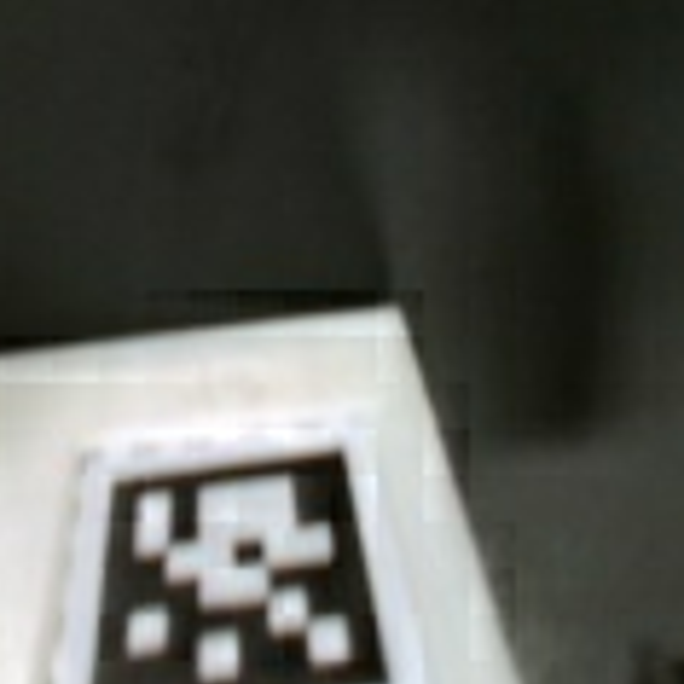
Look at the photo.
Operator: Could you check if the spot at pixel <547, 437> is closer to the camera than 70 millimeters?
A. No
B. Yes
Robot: A.
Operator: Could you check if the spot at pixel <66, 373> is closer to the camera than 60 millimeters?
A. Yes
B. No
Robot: B.
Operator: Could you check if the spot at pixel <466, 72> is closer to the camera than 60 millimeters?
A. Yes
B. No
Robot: B.
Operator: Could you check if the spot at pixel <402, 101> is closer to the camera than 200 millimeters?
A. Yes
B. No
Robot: A.
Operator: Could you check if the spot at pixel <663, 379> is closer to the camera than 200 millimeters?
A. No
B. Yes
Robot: B.
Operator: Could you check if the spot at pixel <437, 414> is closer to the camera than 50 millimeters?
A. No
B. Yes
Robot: A.
